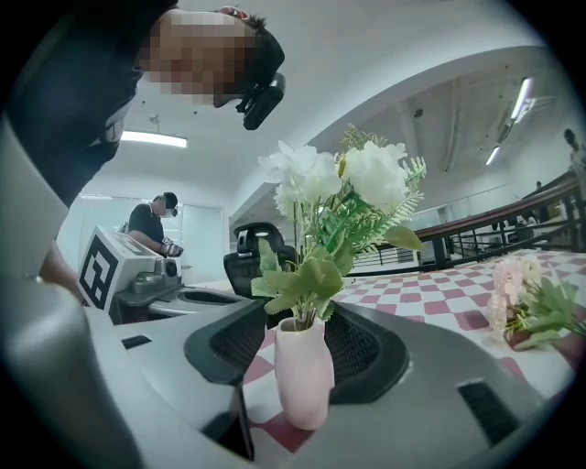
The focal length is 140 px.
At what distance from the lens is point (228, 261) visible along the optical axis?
0.819 meters

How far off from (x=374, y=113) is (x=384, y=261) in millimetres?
7012

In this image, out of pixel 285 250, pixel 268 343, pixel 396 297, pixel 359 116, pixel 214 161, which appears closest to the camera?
pixel 268 343

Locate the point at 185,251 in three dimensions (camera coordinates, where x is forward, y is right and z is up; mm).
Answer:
(2701, -2531, -438)

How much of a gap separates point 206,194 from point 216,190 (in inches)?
12.40

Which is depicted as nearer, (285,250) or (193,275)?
(285,250)

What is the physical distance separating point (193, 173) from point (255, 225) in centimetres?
390.5

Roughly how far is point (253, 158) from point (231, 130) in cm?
84.7

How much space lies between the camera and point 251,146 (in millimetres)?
2901

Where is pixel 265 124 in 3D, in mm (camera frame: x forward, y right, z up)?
(2335, -594, 2192)

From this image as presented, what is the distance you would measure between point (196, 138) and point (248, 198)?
2027mm

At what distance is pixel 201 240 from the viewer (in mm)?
3018

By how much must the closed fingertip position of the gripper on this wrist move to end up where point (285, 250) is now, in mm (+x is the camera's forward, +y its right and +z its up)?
(590, -40, -38)

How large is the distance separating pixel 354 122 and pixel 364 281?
164.0 cm

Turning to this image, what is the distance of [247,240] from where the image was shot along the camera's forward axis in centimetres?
75.3

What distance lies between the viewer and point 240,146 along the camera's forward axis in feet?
9.776

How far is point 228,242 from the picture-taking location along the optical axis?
3396mm

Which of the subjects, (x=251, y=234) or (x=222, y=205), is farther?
(x=222, y=205)

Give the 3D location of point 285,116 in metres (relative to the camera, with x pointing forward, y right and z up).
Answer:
(1.949, -0.159, 1.980)

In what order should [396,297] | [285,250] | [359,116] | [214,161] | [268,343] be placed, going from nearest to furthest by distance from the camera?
[268,343], [396,297], [285,250], [359,116], [214,161]

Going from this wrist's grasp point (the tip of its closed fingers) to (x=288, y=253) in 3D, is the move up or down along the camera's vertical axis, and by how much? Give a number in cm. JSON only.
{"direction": "down", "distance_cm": 5.1}

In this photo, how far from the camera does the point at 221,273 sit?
10.302 ft

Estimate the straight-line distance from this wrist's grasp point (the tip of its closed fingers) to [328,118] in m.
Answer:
1.891

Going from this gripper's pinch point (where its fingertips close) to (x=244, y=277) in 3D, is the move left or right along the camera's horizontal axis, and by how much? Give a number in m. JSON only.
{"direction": "left", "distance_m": 0.301}

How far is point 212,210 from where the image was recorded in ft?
10.940

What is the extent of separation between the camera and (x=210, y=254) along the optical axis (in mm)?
3084

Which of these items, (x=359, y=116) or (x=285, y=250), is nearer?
(x=285, y=250)
